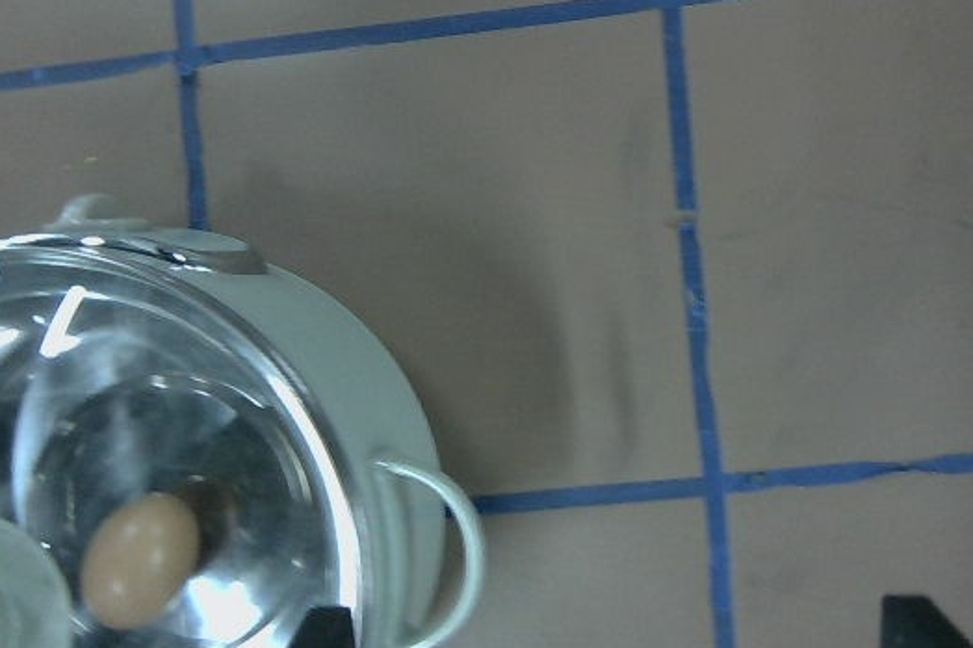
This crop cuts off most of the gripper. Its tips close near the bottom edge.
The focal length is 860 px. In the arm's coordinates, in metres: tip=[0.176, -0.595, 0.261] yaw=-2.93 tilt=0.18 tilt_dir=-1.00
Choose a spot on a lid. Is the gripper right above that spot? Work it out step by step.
Lid: pixel (129, 424)
Going straight down, the gripper lands at: (610, 455)
Offset right in the image ≈ -0.217 m
Offset up in the image ≈ 0.024 m
Image right, in the arm's axes = (cos(yaw), sin(yaw)) = (cos(-2.93), sin(-2.93)) = (-0.978, -0.210)
Image up, in the arm's axes = (-sin(yaw), cos(yaw)) = (0.210, -0.978)
Move = offset right × image right + offset up × image up = -0.217 × (-0.978, -0.210) + 0.024 × (0.210, -0.978) = (0.217, 0.022) m
Goal = tip + move = (0.176, -0.595) + (0.217, 0.022) = (0.393, -0.573) m
Length of the move = √(0.217² + 0.022²) = 0.218 m
Lined up (within 0.02 m)? 0.218 ≥ 0.02, so no
